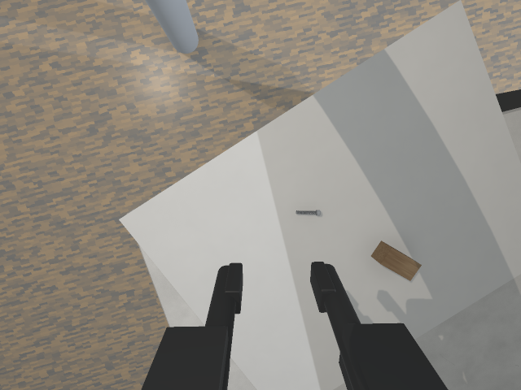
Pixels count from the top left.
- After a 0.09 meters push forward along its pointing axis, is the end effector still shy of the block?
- yes
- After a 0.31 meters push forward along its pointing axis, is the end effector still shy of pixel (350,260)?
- no
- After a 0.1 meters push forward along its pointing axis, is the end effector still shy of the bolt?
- yes
